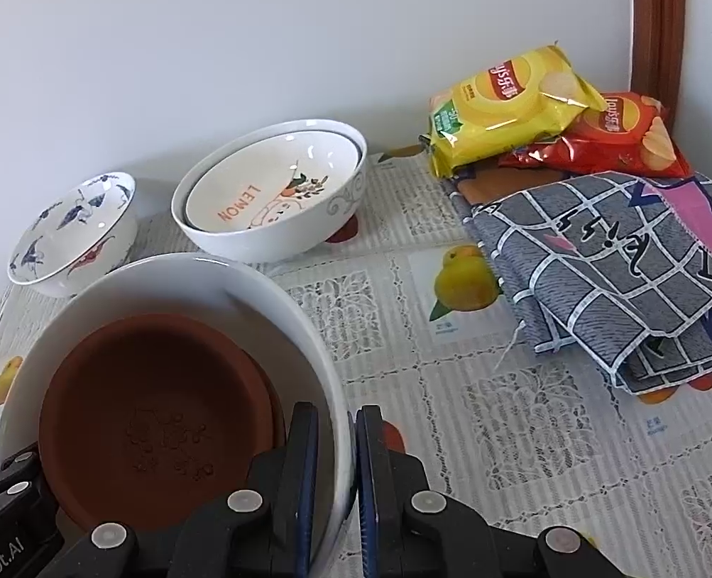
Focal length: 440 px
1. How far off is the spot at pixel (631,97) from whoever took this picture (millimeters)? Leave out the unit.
367
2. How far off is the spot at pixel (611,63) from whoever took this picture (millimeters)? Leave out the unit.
482
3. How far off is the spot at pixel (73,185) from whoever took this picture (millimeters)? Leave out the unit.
485
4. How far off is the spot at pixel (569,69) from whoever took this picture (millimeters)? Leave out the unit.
344
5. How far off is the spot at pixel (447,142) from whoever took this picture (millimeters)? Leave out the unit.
404
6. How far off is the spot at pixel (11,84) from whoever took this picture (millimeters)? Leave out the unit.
371
